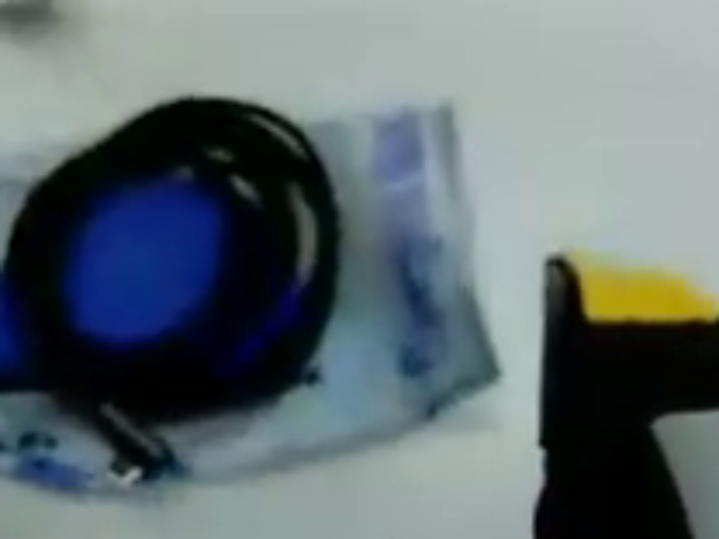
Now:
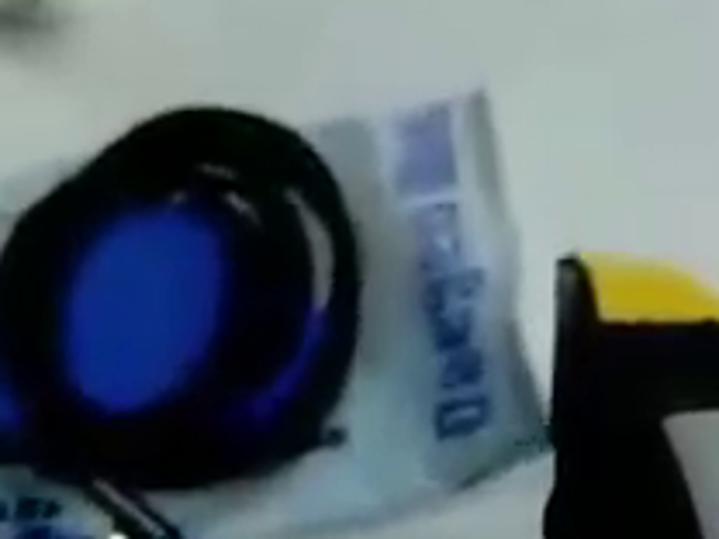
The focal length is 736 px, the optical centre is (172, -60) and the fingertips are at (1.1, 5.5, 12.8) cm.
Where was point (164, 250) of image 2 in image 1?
[166, 216]
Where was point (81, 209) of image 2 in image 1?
[88, 180]
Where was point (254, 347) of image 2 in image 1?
[245, 300]
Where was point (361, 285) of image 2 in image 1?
[340, 252]
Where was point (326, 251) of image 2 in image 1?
[311, 223]
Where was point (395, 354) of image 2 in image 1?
[370, 309]
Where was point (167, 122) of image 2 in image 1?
[174, 109]
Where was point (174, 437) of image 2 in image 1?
[169, 371]
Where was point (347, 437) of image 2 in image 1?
[325, 376]
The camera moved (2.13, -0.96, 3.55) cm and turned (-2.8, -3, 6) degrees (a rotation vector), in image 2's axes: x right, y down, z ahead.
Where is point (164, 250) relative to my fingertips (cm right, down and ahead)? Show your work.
In image 1: (166, 216)
Lens distortion: significant, but it mostly cancels in the depth
With the camera's turn undone = (166, 216) rotated by (2.8, 3, -6) degrees = (231, 173)
Disparity in y = 173 - 250 = -77 px
Pixels from centre = 173 - (-60) = 233 px
Depth = (focal length * move down - pixels from centre * move ahead) / disparity = (736 * (-0.96) - 233 * 3.55) / (-77) = (-706.56 - 827.15) / (-77) = -1533.71 / (-77) = 19.9 cm
Right of the camera ≈ -0.2 cm
Down from the camera ≈ 9.0 cm
From the fingertips = (right, down, depth) - fingertips = (-0.2, 9.0, 19.9) - (1.1, 5.5, 12.8) = (-1.3, 3.5, 7.1) cm
Between the fingers? no
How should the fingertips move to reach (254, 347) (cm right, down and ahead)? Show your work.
In image 1: (245, 300)
Lens distortion: too large to triangulate
Estimated depth ≈ 15.2 cm
Right of the camera ≈ 1.9 cm
Down from the camera ≈ 9.5 cm
From the fingertips = (right, down, depth) - fingertips = (1.9, 9.5, 15.2) - (1.1, 5.5, 12.8) = (0.8, 4.0, 2.4) cm
Between the fingers? no
